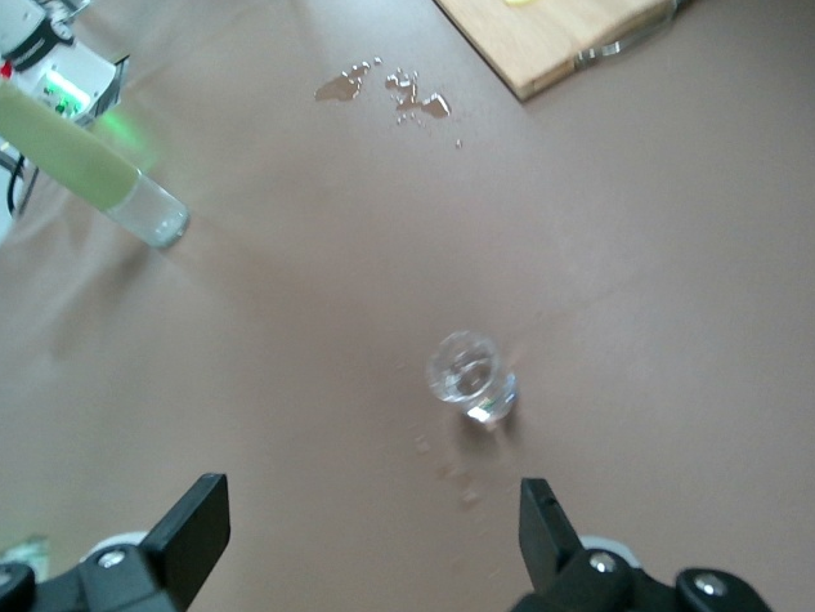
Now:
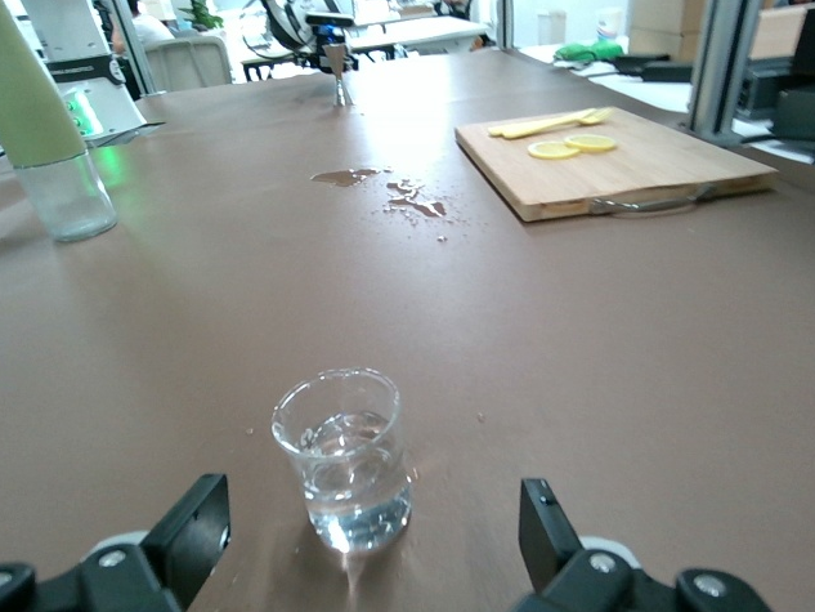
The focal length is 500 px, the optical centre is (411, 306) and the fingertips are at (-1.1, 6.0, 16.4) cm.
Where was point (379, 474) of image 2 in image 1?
[492, 376]
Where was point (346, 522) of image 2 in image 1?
[485, 411]
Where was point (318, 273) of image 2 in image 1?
[378, 216]
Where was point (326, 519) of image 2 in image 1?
[474, 413]
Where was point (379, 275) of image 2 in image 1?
[425, 203]
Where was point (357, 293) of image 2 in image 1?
[416, 228]
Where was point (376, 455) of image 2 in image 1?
[485, 365]
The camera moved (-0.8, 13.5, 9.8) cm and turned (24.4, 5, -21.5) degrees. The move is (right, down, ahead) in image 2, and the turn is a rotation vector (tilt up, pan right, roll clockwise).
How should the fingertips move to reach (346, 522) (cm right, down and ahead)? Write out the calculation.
Same point in image 1: (485, 411)
Lens distortion: small
Corrected for the turn = (485, 411) rotated by (-24.4, -5, 21.5) degrees = (354, 683)
Disparity in y = 683 - 522 = 161 px
Pixels from centre = 683 - 306 = 377 px
Depth = (focal length * move down - pixels from centre * move ahead) / disparity = (500 * 13.5 - 377 * 9.8) / 161 = (6750 - 3694.6) / 161 = 3055.4 / 161 = 19.0 cm
Right of the camera = (x - centre x) * depth / focal length = (346 - 411) * 19.0 / 500 = -2.5 cm
Down from the camera = (y - centre y) * depth / focal length = (522 - 306) * 19.0 / 500 = 8.2 cm
From the fingertips = (right, down, depth) - fingertips = (-2.5, 8.2, 19.0) - (-1.1, 6.0, 16.4) = (-1.4, 2.2, 2.6) cm
Between the fingers? no
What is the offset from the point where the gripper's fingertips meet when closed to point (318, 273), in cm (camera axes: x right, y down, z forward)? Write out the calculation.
Same point in image 1: (378, 216)
Lens distortion: small
Corrected for the turn = (378, 216) rotated by (-24.4, -5, 21.5) degrees = (329, 413)
Disparity in y = 413 - 273 = 140 px
Pixels from centre = 413 - 306 = 107 px
Depth = (focal length * move down - pixels from centre * move ahead) / disparity = (500 * 13.5 - 107 * 9.8) / 140 = (6750 - 1048.6) / 140 = 5701.4 / 140 = 40.7 cm
Right of the camera = (x - centre x) * depth / focal length = (318 - 411) * 40.7 / 500 = -7.6 cm
Down from the camera = (y - centre y) * depth / focal length = (273 - 306) * 40.7 / 500 = -2.7 cm
From the fingertips = (right, down, depth) - fingertips = (-7.6, -2.7, 40.7) - (-1.1, 6.0, 16.4) = (-6.5, -8.7, 24.3) cm
Between the fingers? no
